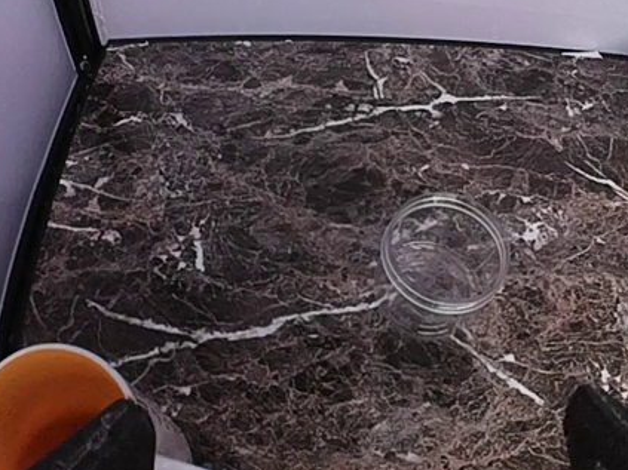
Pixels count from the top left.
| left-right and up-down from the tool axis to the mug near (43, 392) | 163 millimetres left; 110 millimetres down |
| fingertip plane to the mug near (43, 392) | 83 millimetres |
